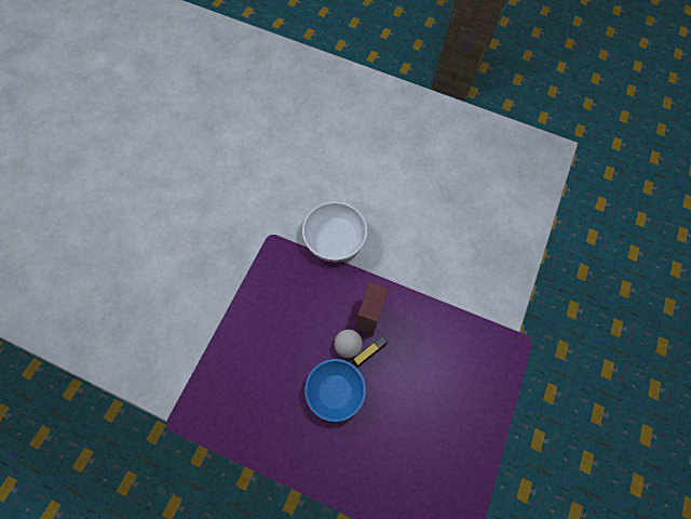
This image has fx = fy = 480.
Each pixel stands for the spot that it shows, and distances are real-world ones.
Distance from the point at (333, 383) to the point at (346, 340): 7 cm
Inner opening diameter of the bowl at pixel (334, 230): 10 cm
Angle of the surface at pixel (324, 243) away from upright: 90 deg
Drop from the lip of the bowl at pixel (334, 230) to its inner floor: 3 cm
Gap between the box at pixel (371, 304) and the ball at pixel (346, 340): 1 cm
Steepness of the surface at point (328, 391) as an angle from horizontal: 0 deg
